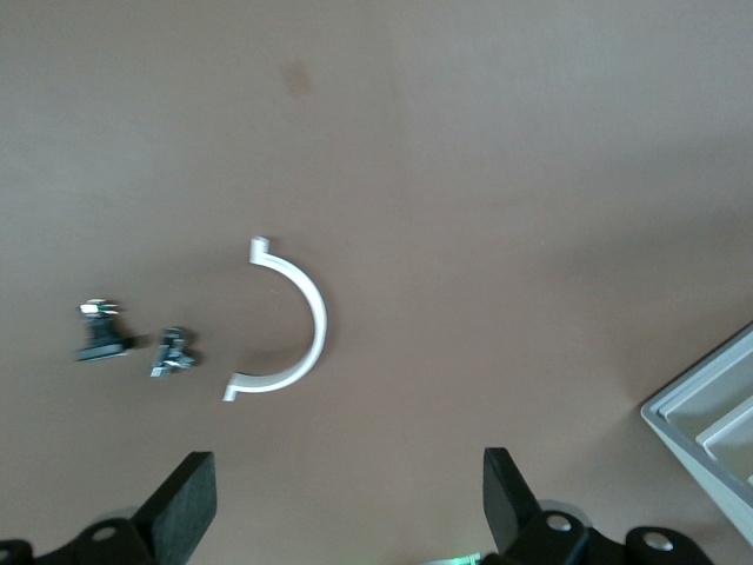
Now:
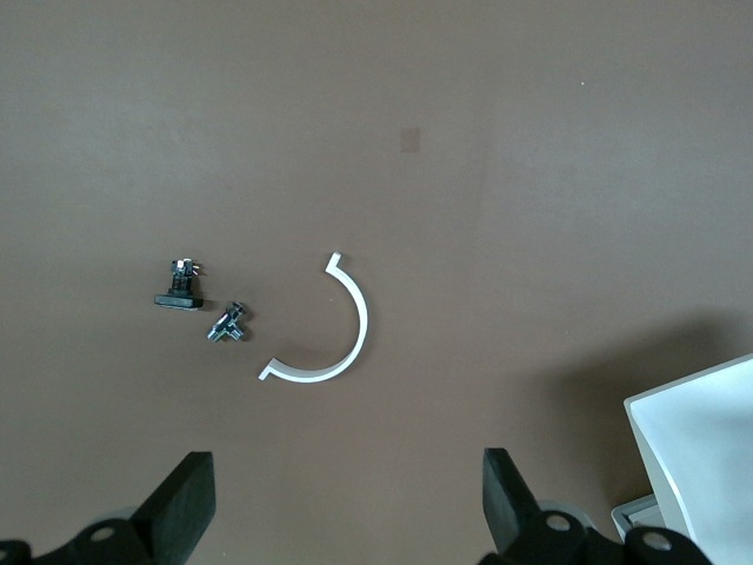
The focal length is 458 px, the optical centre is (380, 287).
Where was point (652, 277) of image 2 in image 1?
[620, 149]
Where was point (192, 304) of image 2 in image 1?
[121, 347]
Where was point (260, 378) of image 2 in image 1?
[228, 400]
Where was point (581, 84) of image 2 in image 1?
out of view
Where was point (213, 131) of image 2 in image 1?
[61, 142]
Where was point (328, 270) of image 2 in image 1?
[256, 260]
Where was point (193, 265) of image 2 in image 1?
[105, 304]
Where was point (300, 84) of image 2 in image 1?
[140, 49]
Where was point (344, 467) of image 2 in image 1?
[352, 458]
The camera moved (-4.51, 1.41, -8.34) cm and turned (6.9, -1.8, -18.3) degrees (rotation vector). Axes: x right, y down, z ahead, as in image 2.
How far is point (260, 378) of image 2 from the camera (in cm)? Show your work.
In image 1: (228, 400)
Lens distortion: small
With the camera's turn undone = (228, 400) rotated by (-6.9, 1.8, 18.3) degrees = (202, 405)
Disparity in x = 202 - 260 = -58 px
Pixels from centre = 202 - 380 = -178 px
Depth = (focal length * move right - pixels from centre * move ahead) / disparity = (458 * (-4.51) - (-178) * (-8.34)) / (-58) = (-2065.58 - 1484.52) / (-58) = -3550.1 / (-58) = 61.2 cm
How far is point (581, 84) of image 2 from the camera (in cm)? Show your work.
In image 1: out of view, so can't triangulate
Depth by eye ≈ 53.7 cm
